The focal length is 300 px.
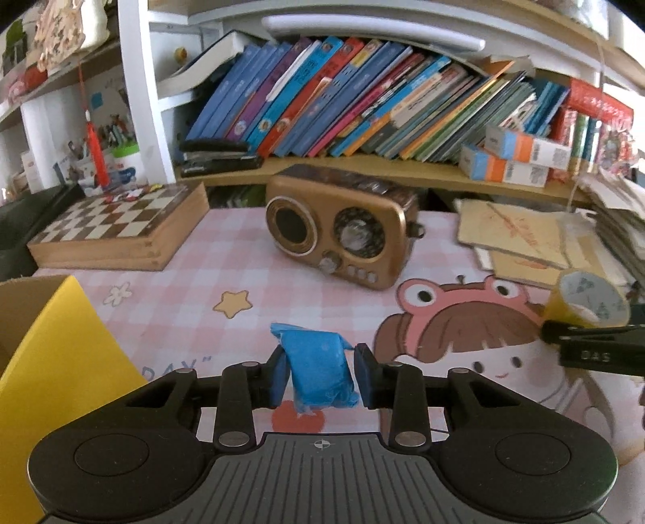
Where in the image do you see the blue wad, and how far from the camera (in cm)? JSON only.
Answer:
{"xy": [319, 369], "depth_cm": 12.8}

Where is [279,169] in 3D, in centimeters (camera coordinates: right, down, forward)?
(-6.3, -15.4, 40.5)

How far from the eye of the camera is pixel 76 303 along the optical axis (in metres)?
0.107

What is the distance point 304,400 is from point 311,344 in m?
0.026

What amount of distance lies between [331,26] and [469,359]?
0.412 metres

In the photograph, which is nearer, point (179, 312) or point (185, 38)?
point (179, 312)

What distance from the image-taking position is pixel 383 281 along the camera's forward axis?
0.253 metres

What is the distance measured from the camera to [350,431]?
0.169 metres

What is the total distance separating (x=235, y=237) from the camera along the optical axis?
1.116ft

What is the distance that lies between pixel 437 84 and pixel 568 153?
0.241 meters

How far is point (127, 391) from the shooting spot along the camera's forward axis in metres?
0.142

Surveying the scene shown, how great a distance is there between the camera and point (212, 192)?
1.417 feet

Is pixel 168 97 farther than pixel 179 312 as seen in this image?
Yes

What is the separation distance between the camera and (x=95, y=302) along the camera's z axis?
26.0cm

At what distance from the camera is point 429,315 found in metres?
0.242

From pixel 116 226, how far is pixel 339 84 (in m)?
0.351

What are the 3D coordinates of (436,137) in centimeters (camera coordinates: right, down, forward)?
(17.1, -21.4, 39.9)

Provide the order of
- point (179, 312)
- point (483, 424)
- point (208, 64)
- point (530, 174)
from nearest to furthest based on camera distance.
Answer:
1. point (483, 424)
2. point (179, 312)
3. point (208, 64)
4. point (530, 174)
